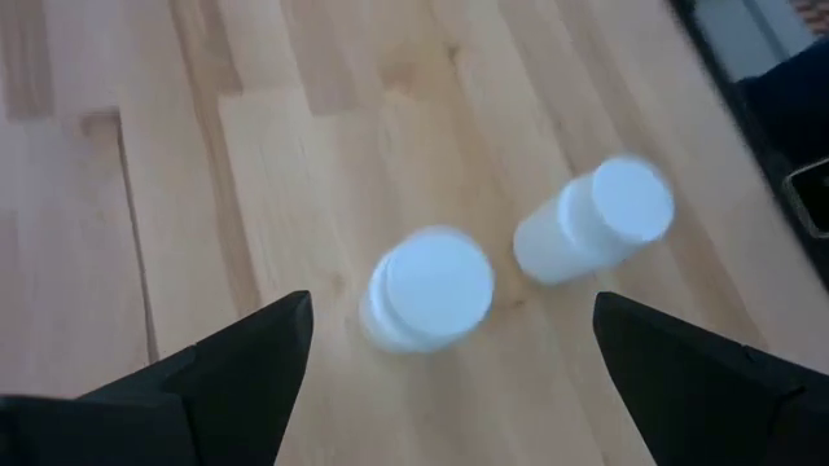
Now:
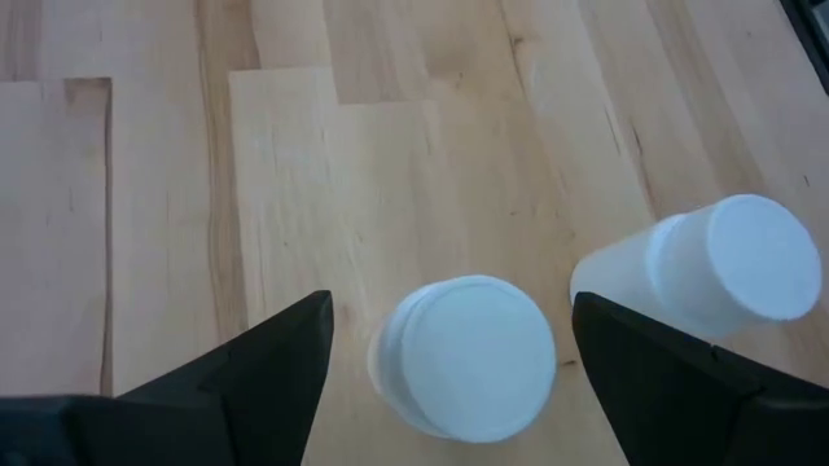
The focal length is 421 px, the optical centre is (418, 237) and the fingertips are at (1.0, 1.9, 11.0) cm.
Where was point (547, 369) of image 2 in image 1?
[486, 296]
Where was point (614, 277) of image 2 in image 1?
[542, 231]
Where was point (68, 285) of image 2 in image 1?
[109, 282]
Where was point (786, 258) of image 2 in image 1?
[647, 199]
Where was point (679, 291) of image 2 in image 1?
[583, 235]
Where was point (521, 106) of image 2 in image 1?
[461, 106]
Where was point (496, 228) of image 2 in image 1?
[450, 203]
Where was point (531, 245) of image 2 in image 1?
[479, 214]
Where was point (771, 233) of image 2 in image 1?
[635, 183]
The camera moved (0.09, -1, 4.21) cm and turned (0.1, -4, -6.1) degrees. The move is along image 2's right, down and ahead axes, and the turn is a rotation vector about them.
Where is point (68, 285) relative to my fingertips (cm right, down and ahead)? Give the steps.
Same point in image 1: (109, 282)
Lens distortion: small
With the camera's turn undone = (109, 282) rotated by (-0.1, 4, 6.1) degrees = (149, 251)
Disparity in x = 149 - 68 = 81 px
Pixels from centre = 149 - 418 = -269 px
Depth = (focal length * move right - pixels from centre * move ahead) / disparity = (421 * 0.09 - (-269) * 4.21) / 81 = (37.89 - (-1132.49)) / 81 = 1170.38 / 81 = 14.4 cm
Right of the camera: about -12.2 cm
Down from the camera: about 1.7 cm
From the fingertips = (right, down, depth) - fingertips = (-12.2, 1.7, 14.4) - (1.0, 1.9, 11.0) = (-13.2, -0.2, 3.4) cm
Between the fingers? no
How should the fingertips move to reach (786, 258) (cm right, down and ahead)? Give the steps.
Same point in image 1: (647, 199)
Lens distortion: small
With the camera's turn undone = (647, 199) rotated by (-0.1, 4, 6.1) degrees = (689, 225)
Disparity in x = 689 - 786 = -97 px
Pixels from centre = 689 - 418 = 271 px
Depth = (focal length * move right - pixels from centre * move ahead) / disparity = (421 * 0.09 - 271 * 4.21) / (-97) = (37.89 - 1140.91) / (-97) = -1103.02 / (-97) = 11.4 cm
Right of the camera = (x - centre x) * depth / focal length = (786 - 418) * 11.4 / 421 = 10.0 cm
Down from the camera = (y - centre y) * depth / focal length = (258 - 237) * 11.4 / 421 = 0.6 cm
From the fingertips = (right, down, depth) - fingertips = (10.0, 0.6, 11.4) - (1.0, 1.9, 11.0) = (9.0, -1.3, 0.4) cm
Between the fingers? no
